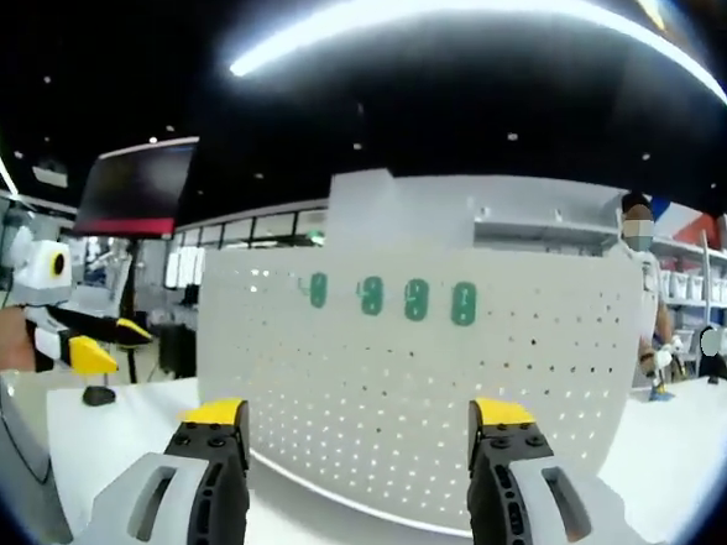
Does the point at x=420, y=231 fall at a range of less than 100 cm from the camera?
No.
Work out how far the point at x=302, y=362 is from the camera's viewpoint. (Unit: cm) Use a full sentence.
From the lens, the point at x=302, y=362 is about 33.3 cm away.
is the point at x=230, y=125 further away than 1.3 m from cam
Yes.
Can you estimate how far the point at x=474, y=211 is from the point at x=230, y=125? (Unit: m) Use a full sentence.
A straight line from the point at x=230, y=125 to the point at x=474, y=211 would be 2.616 m long.
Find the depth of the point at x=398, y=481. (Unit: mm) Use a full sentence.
The point at x=398, y=481 has a depth from the camera of 250 mm.
